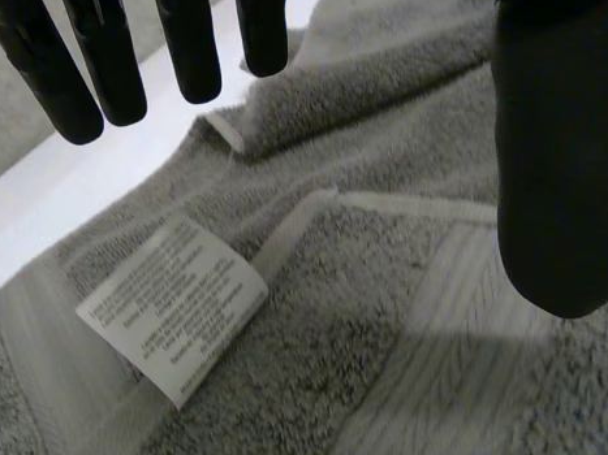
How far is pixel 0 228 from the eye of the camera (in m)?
0.417

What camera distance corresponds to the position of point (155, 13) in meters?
0.701

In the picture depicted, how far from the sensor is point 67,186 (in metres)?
0.434

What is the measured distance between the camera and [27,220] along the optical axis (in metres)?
0.406

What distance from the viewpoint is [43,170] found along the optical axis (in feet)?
1.600

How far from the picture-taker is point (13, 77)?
0.544 meters

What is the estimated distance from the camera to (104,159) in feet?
1.489
